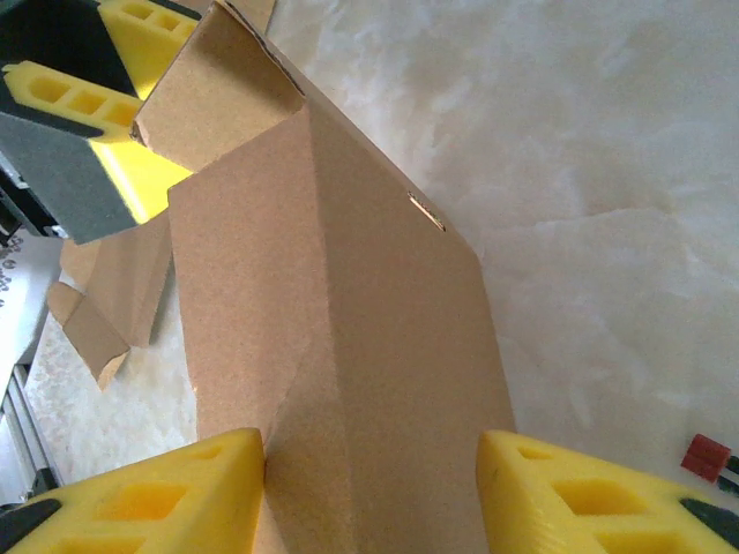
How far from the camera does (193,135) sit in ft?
0.407

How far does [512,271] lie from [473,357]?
0.071m

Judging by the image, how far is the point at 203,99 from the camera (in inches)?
4.57

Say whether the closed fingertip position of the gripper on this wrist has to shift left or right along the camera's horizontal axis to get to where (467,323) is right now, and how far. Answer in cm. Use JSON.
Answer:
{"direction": "right", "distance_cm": 3.5}

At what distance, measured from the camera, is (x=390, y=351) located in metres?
0.103

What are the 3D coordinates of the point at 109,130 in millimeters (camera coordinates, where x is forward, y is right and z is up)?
(137, -79, 46)

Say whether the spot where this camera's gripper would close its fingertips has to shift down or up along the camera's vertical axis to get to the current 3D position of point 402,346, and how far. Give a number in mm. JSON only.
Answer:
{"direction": "up", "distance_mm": 20}

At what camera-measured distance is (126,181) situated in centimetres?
14.4

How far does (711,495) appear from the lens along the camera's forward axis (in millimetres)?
160

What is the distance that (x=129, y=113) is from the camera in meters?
0.146

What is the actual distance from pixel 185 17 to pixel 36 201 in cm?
9.4

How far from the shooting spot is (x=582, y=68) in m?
0.211

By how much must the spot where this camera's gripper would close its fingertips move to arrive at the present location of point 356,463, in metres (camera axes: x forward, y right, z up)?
(-0.013, -0.003, 0.003)

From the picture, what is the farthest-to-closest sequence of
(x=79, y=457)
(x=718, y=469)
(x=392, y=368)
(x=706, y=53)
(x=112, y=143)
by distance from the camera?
1. (x=79, y=457)
2. (x=706, y=53)
3. (x=718, y=469)
4. (x=112, y=143)
5. (x=392, y=368)

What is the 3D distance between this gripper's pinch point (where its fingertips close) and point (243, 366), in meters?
0.033

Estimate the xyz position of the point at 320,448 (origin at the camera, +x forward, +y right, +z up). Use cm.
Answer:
(8.2, -0.9, -3.0)

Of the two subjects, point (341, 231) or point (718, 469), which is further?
point (718, 469)

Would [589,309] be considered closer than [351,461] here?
No

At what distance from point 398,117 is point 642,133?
135 mm

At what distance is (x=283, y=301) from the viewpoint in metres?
0.092

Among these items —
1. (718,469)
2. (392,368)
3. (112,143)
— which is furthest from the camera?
(718,469)

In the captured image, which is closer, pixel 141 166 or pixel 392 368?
pixel 392 368

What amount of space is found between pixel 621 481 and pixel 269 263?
0.074 metres

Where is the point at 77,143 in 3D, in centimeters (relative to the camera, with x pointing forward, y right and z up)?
(13.4, -8.7, 4.1)

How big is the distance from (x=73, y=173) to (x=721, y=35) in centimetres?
24.4

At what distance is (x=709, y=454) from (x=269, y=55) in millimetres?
192

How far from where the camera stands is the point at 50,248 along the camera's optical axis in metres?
0.640
